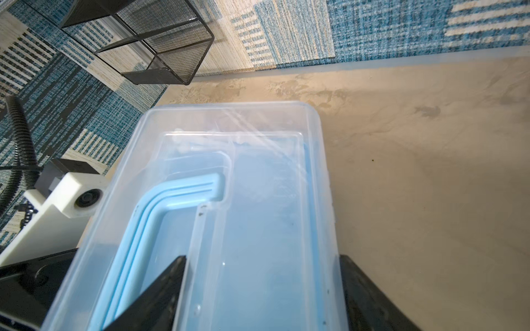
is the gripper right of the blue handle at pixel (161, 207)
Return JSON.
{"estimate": true}
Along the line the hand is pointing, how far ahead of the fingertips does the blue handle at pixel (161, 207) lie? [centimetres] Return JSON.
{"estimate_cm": 4.7}
